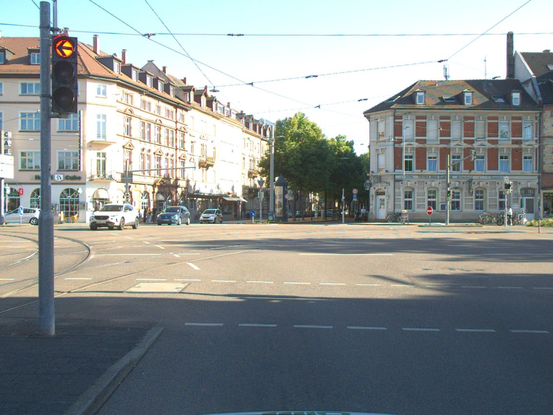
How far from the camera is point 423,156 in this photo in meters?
57.9

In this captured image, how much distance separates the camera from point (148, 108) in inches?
2619

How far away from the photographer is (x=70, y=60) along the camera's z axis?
6114 mm

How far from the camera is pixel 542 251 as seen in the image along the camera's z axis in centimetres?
1829

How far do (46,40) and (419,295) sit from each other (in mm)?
6763

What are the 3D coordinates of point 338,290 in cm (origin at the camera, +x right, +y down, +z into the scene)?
(109, 140, 986)

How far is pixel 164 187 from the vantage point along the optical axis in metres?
69.5

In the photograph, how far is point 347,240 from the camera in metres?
22.6

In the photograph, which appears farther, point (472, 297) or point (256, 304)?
point (472, 297)

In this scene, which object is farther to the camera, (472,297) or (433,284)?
(433,284)

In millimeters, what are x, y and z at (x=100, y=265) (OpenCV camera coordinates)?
(-4130, 1301, 13102)

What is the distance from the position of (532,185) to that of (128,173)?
4209cm

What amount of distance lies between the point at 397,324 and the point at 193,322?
2.65 metres

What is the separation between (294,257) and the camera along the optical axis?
15870mm

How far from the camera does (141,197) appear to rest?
64.7m

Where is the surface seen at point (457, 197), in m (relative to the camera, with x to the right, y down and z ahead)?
(18.87, -0.97, 58.30)

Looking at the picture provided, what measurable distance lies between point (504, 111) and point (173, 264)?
52689 millimetres

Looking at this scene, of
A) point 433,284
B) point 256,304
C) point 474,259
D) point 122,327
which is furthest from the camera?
point 474,259

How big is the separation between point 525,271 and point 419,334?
7.68 m

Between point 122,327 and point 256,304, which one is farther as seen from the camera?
point 256,304

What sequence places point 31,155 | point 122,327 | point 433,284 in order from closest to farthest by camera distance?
point 122,327 → point 433,284 → point 31,155

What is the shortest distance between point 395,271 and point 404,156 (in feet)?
156

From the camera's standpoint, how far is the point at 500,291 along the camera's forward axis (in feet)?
33.5
